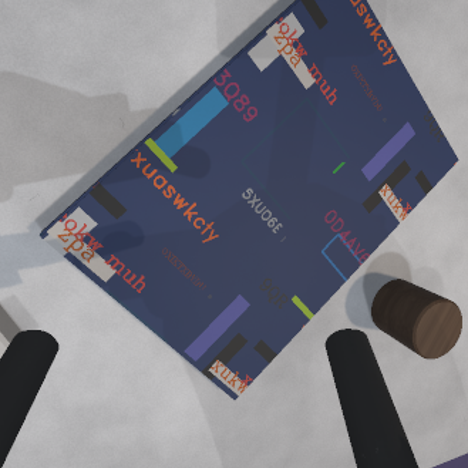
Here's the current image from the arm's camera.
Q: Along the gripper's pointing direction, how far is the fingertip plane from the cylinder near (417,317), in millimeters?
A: 66 millimeters
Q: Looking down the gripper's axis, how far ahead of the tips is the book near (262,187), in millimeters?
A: 88 millimeters
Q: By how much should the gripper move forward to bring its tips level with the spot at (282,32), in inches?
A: 4.5 inches
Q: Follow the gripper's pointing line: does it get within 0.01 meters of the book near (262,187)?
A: No
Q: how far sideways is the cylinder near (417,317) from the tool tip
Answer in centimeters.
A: Right by 10.3 centimeters
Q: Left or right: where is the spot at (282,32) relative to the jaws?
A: Right
